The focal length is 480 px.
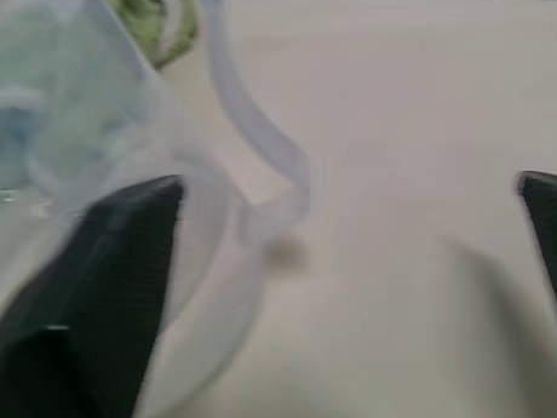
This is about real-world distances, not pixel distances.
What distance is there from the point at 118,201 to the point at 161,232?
0.48 inches

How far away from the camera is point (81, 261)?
66mm

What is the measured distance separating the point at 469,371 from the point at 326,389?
0.108 feet

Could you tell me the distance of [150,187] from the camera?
90mm

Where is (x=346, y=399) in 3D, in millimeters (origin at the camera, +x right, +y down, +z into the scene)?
(16, 44, 112)

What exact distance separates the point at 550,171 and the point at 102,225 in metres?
0.110

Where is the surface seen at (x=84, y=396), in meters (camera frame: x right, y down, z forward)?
(-0.025, 0.025, 0.066)

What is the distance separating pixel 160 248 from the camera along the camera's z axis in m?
0.088

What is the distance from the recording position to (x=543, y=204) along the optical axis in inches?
3.57

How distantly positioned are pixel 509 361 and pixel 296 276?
59 mm

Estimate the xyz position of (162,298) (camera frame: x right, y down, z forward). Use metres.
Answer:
(-0.021, 0.016, 0.089)

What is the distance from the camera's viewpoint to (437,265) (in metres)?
0.122

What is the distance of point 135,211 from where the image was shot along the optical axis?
0.078 m

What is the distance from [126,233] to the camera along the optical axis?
0.242 ft

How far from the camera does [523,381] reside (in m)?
0.097

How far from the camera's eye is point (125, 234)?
73 mm
